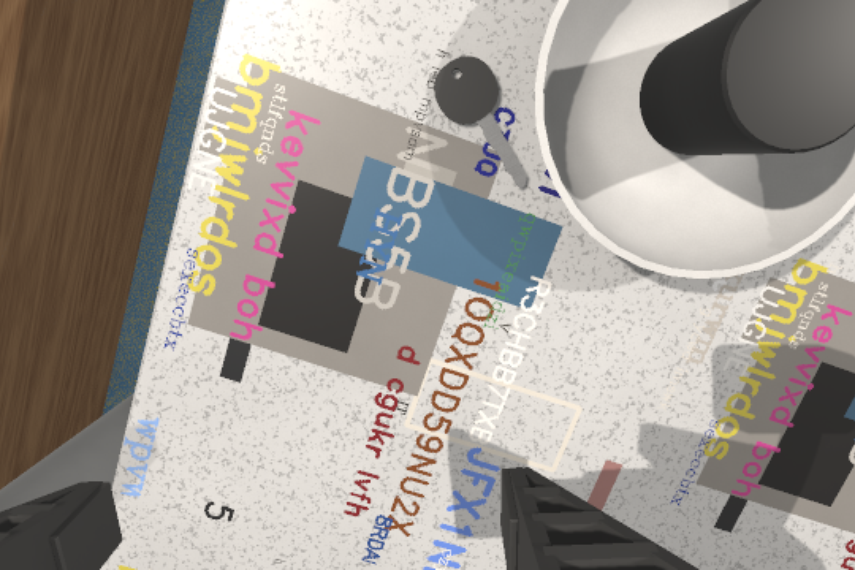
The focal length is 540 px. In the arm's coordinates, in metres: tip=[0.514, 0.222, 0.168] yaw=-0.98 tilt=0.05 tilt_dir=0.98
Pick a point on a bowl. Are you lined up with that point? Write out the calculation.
Bowl: at (689, 192)
Spot straight below the gripper: (389, 318)
Error right in the image ≈ 0.129 m
Error up in the image ≈ 0.056 m
Image right, in the arm's axes = (cos(yaw), sin(yaw)) = (cos(-0.98), sin(-0.98)) = (0.557, -0.830)
Image up, in the arm's axes = (-sin(yaw), cos(yaw)) = (0.830, 0.557)
Move = error right · image right + error up · image up = 0.129 · (0.557, -0.830) + 0.056 · (0.830, 0.557) = (0.118, -0.076) m
Target = tip + move = (0.514, 0.222) + (0.118, -0.076) = (0.632, 0.146) m
Distance to move = √(0.118² + (-0.076)²) = 0.140 m
Lined up (within 0.02 m)? 0.140 ≥ 0.02, so no
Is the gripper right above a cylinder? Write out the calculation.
Cylinder: at (767, 78)
Spot straight below the gripper: (389, 318)
Error right in the image ≈ 0.118 m
Error up in the image ≈ 0.091 m
Image right, in the arm's axes = (cos(yaw), sin(yaw)) = (cos(-0.98), sin(-0.98)) = (0.557, -0.830)
Image up, in the arm's axes = (-sin(yaw), cos(yaw)) = (0.830, 0.557)
Move = error right · image right + error up · image up = 0.118 · (0.557, -0.830) + 0.091 · (0.830, 0.557) = (0.141, -0.047) m
Target = tip + move = (0.514, 0.222) + (0.141, -0.047) = (0.655, 0.175) m
Distance to move = √(0.141² + (-0.047)²) = 0.149 m
Lined up (within 0.02 m)? 0.149 ≥ 0.02, so no
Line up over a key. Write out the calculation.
Key: at (475, 106)
Spot straight below the gripper: (389, 318)
Error right in the image ≈ 0.039 m
Error up in the image ≈ 0.091 m
Image right, in the arm's axes = (cos(yaw), sin(yaw)) = (cos(-0.98), sin(-0.98)) = (0.557, -0.830)
Image up, in the arm's axes = (-sin(yaw), cos(yaw)) = (0.830, 0.557)
Move = error right · image right + error up · image up = 0.039 · (0.557, -0.830) + 0.091 · (0.830, 0.557) = (0.097, 0.018) m
Target = tip + move = (0.514, 0.222) + (0.097, 0.018) = (0.611, 0.240) m
Distance to move = √(0.097² + 0.018²) = 0.099 m
Lined up before the move (within 0.02 m)? 0.099 ≥ 0.02, so no
